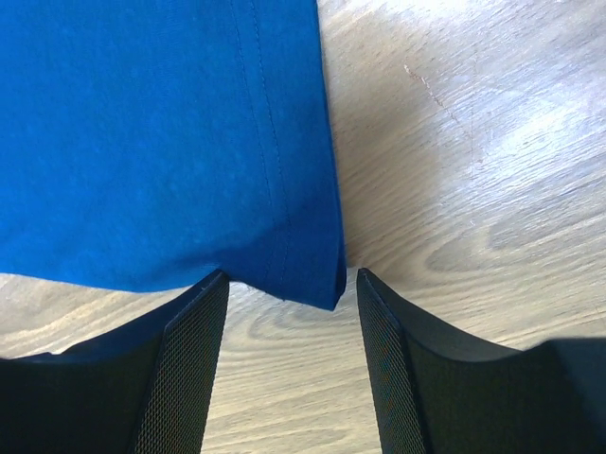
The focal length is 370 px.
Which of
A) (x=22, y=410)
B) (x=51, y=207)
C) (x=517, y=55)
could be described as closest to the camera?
(x=22, y=410)

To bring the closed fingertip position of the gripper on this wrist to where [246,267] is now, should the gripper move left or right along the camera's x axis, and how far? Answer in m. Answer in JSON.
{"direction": "left", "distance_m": 0.019}

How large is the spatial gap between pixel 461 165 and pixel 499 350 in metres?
0.074

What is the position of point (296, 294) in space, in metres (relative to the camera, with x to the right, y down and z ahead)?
(-0.004, 0.028, 0.156)

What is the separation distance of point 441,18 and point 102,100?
120 millimetres

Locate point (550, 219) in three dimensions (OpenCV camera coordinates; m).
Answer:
(0.085, -0.003, 0.128)

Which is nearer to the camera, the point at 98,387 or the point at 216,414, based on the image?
the point at 98,387

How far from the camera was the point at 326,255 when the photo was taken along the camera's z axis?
147 millimetres

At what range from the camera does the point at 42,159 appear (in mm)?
153

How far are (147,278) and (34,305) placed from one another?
80 mm

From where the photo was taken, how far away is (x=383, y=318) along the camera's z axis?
100 mm

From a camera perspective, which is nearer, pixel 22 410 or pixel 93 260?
pixel 22 410

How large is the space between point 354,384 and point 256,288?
2.73 inches

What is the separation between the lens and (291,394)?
190 mm

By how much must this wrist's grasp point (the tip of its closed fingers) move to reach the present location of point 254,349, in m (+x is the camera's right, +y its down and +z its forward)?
(-0.019, 0.039, 0.032)

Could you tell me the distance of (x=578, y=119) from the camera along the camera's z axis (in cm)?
11.3

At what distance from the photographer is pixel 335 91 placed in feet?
0.403

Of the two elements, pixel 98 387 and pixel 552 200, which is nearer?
pixel 98 387

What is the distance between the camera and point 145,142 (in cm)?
14.2

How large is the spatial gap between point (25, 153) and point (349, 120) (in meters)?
0.135

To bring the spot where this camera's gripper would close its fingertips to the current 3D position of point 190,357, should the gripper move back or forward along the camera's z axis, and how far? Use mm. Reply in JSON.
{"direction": "back", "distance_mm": 48}

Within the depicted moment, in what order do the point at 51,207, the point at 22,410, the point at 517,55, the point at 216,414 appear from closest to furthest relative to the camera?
the point at 22,410 < the point at 517,55 < the point at 51,207 < the point at 216,414

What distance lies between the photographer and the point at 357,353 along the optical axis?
0.170 metres

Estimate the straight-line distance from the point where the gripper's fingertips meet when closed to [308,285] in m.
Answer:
0.009

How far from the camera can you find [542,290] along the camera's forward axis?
0.140m

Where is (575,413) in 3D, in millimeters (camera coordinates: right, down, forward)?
(25, 17, 34)

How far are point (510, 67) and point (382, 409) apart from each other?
107 mm
